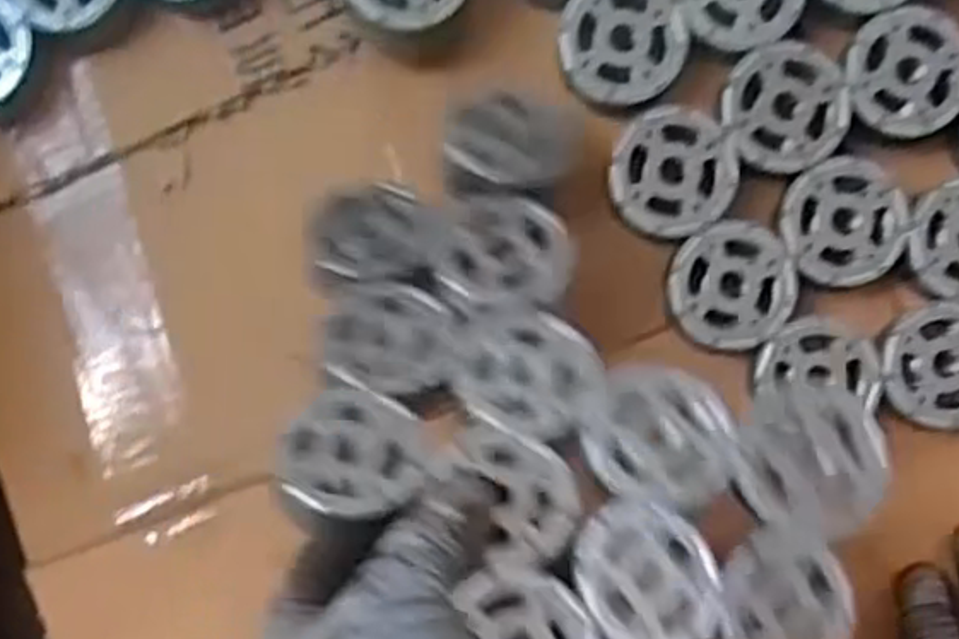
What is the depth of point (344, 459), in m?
0.376
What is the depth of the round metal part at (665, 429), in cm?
39.9
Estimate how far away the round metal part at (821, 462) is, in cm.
40.0
